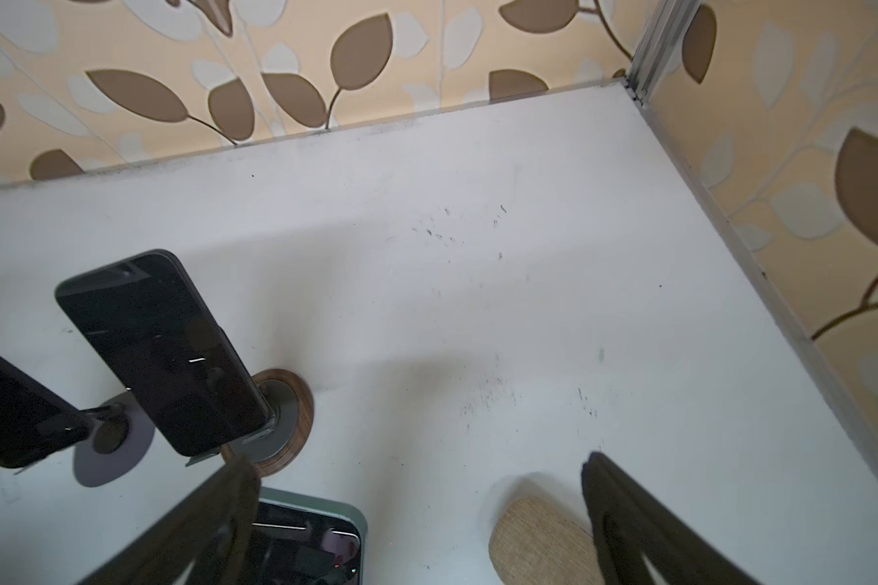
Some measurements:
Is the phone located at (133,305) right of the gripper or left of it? left
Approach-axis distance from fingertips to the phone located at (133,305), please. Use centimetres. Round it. ~12 cm
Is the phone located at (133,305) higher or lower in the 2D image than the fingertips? higher
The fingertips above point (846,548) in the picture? yes
